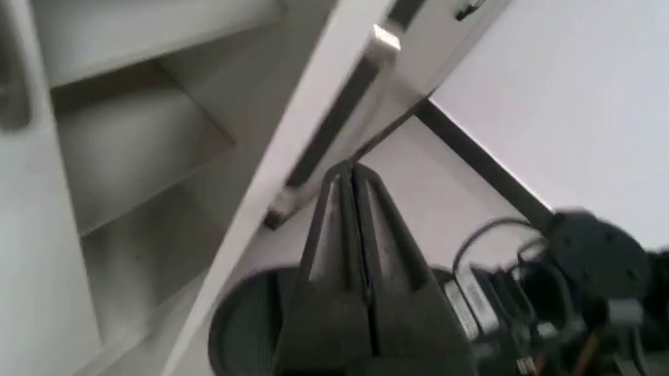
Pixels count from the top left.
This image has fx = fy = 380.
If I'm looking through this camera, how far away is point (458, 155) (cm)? 138
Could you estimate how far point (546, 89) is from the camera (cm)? 113
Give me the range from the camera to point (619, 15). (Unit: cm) 97
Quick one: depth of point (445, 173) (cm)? 130
